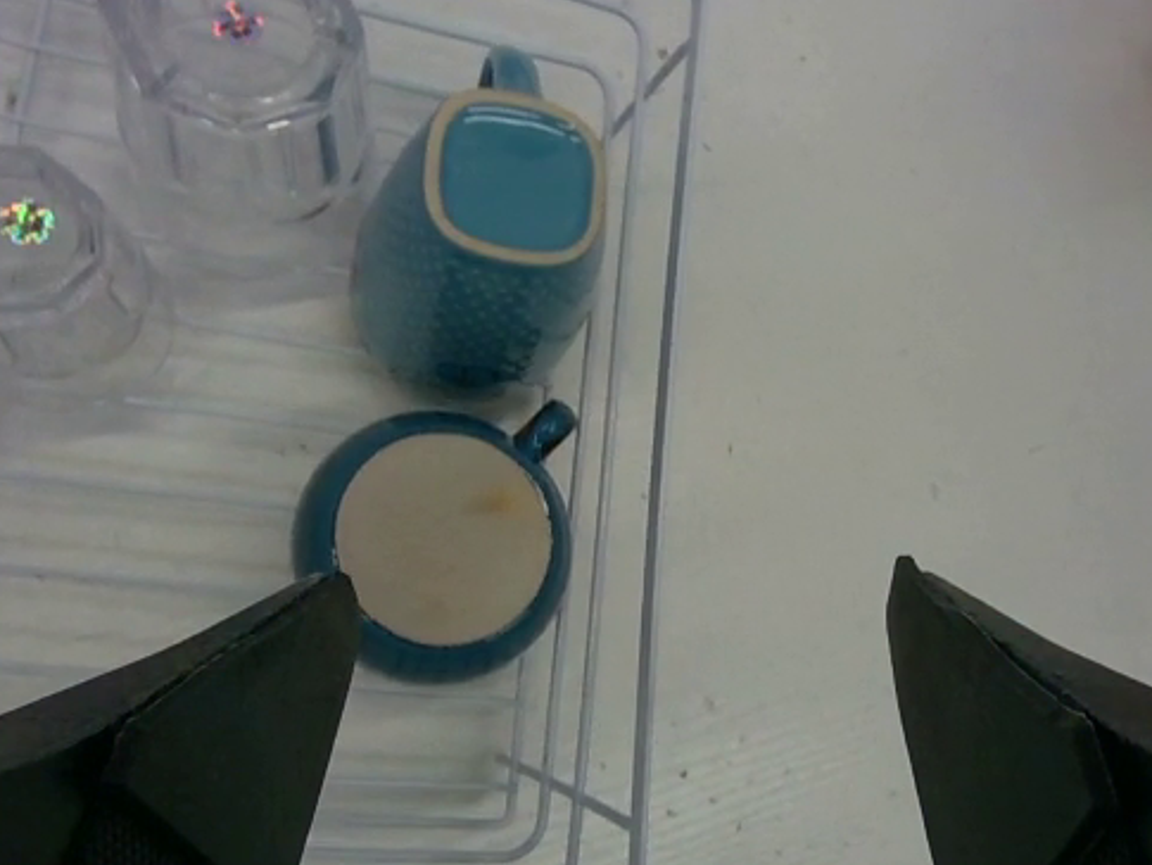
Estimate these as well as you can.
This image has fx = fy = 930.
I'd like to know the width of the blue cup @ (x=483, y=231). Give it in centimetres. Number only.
6.7
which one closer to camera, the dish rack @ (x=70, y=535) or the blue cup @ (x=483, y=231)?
blue cup
